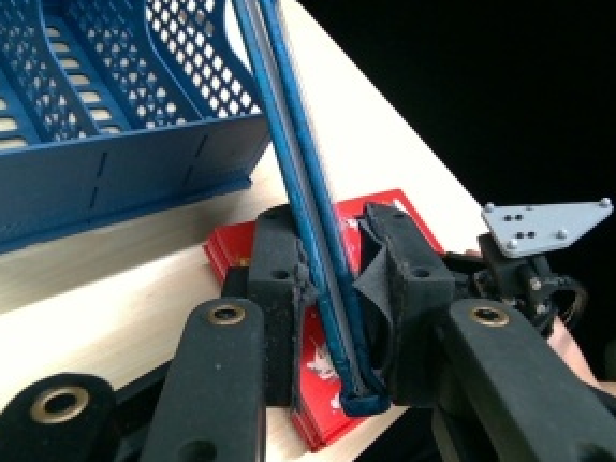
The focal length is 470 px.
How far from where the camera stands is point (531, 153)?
1270 mm

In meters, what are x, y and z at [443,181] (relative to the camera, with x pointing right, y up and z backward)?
(0.190, 0.070, -0.662)

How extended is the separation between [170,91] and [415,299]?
34.2 cm

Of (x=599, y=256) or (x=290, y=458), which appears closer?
(x=290, y=458)

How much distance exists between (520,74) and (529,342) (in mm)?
1360

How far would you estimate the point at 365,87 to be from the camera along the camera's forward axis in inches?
28.26

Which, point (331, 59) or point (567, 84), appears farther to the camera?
point (567, 84)

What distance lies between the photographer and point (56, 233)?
33.2 cm

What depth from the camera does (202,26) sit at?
1.469ft

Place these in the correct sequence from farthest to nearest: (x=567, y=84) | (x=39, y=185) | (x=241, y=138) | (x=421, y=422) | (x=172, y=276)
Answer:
(x=567, y=84) > (x=421, y=422) > (x=241, y=138) > (x=172, y=276) > (x=39, y=185)

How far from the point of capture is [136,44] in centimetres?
39.0

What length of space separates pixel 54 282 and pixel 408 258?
0.303 meters

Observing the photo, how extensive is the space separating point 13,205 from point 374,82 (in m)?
1.453

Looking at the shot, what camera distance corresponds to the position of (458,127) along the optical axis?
4.611ft

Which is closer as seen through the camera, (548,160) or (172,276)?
(172,276)

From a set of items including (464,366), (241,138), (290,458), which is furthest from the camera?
(241,138)

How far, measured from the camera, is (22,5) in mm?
329

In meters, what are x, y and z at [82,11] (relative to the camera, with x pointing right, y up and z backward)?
(-0.220, 0.214, -0.440)

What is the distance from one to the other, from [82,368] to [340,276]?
0.259 meters

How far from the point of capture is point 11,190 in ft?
0.896

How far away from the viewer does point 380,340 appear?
9.1 cm

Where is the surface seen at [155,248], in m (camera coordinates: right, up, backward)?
(-0.123, -0.014, -0.372)

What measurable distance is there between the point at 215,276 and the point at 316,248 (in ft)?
0.981
